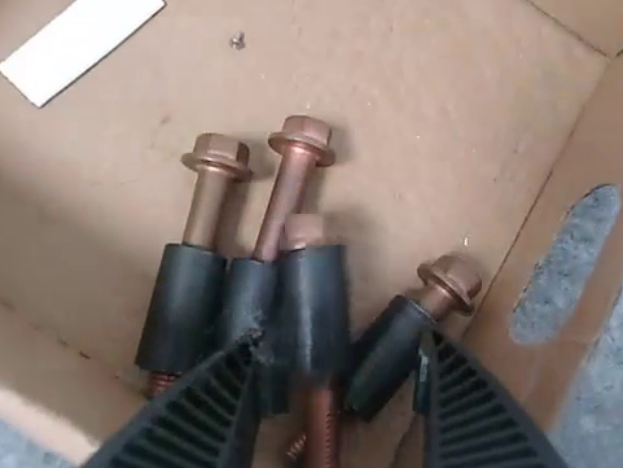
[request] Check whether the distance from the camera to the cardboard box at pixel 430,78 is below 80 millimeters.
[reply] no
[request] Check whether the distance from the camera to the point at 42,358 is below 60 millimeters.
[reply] no
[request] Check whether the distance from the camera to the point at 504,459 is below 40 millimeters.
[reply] no
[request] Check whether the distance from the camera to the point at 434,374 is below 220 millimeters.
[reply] yes
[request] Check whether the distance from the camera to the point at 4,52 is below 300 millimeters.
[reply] yes
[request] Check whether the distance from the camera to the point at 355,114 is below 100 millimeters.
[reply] no
